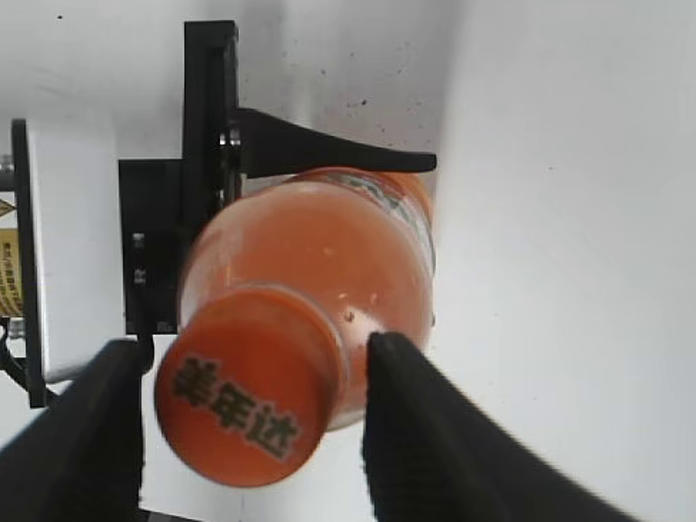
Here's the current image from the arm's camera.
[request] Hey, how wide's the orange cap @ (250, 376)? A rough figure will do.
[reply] 3 centimeters
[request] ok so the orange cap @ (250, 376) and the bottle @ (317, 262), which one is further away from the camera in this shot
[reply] the bottle
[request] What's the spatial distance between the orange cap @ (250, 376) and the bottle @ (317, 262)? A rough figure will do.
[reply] 3 centimeters
